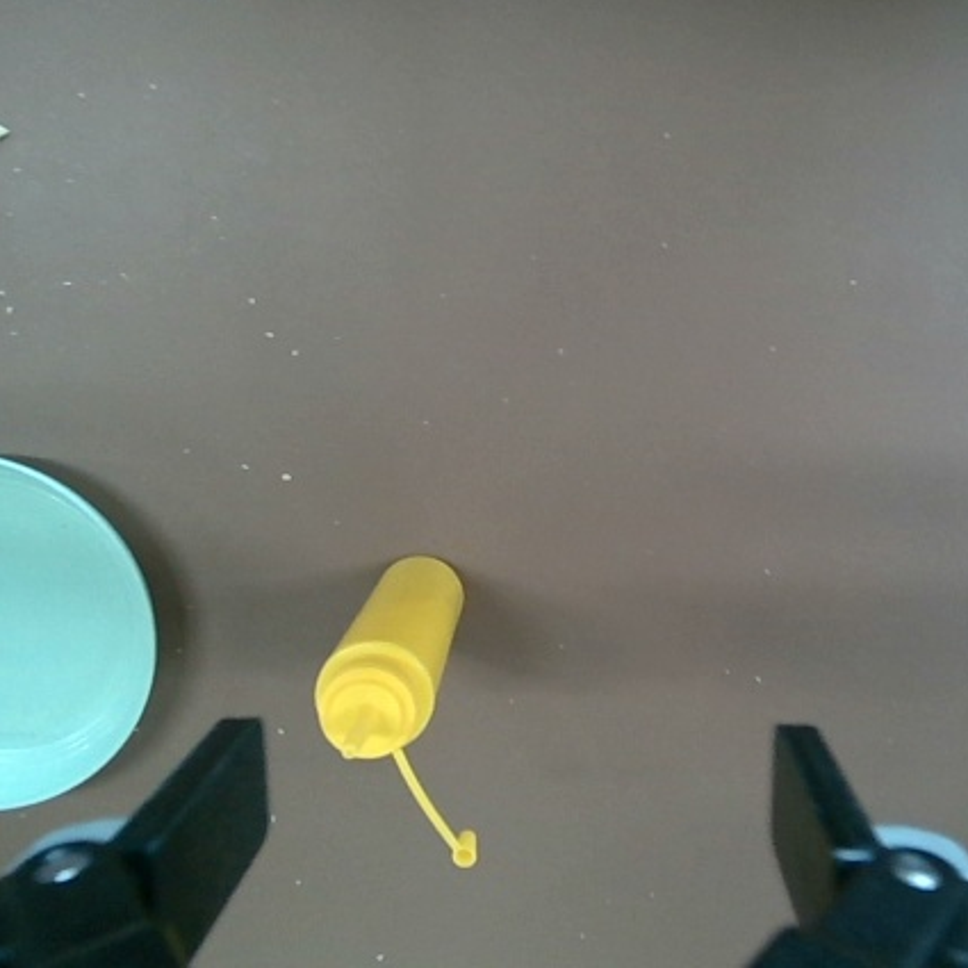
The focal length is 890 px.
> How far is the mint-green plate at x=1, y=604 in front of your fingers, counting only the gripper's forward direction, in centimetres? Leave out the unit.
31.2
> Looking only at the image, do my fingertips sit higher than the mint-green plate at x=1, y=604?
no
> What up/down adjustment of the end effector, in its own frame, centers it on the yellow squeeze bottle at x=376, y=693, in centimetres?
down 6.5
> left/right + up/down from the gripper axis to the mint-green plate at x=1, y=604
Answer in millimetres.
left 308, down 75
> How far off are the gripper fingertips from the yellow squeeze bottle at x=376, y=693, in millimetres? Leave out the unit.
197
